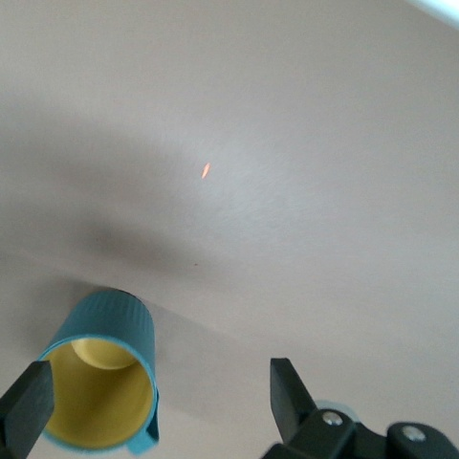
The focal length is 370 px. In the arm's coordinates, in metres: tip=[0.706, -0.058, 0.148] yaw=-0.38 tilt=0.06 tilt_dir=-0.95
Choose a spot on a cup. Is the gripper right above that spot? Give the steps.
Cup: at (112, 320)
Where the gripper would land: (162, 277)
Offset right in the image ≈ -0.034 m
Offset up in the image ≈ -0.014 m
Image right, in the arm's axes = (cos(yaw), sin(yaw)) = (cos(-0.38), sin(-0.38)) = (0.929, -0.371)
Image up, in the arm's axes = (-sin(yaw), cos(yaw)) = (0.371, 0.929)
Move = offset right × image right + offset up × image up = -0.034 × (0.929, -0.371) + (-0.014) × (0.371, 0.929) = (-0.037, 0.000) m
New position = tip + move = (0.706, -0.058) + (-0.037, 0.000) = (0.669, -0.058) m
Length of the move = √((-0.037)² + 0.000²) = 0.037 m
Lined up (within 0.02 m)? 0.037 ≥ 0.02, so no
